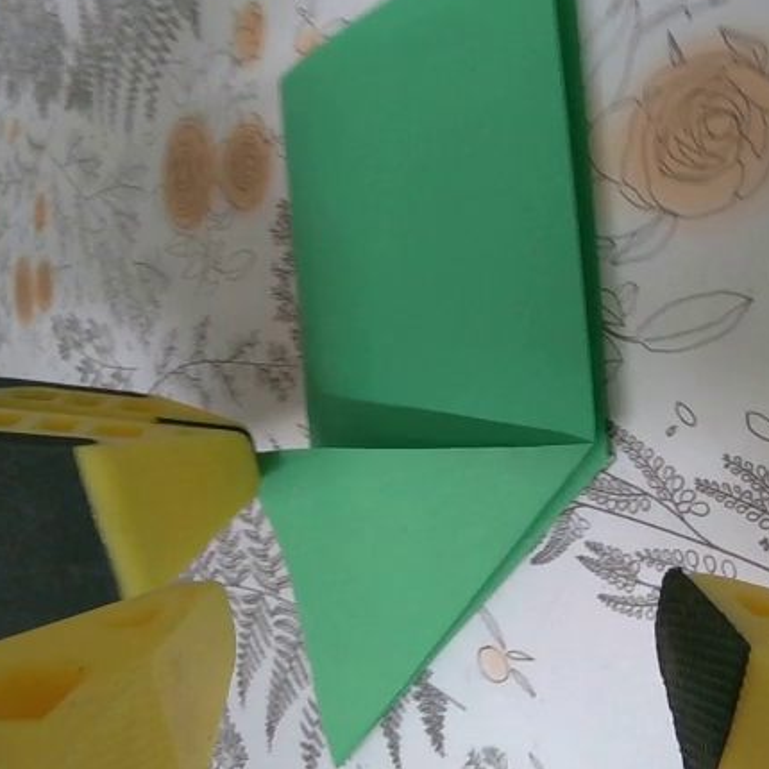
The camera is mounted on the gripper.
If the gripper moves 5 centimetres in the direction it points, is it still short of the paper at column 446, row 235, or not?
A. Yes
B. No
Answer:
A
Along the tool's up/down axis, how far is the paper at column 446, row 235 from the gripper's pointing line?
A. up 3 centimetres
B. down 3 centimetres
Answer:
A
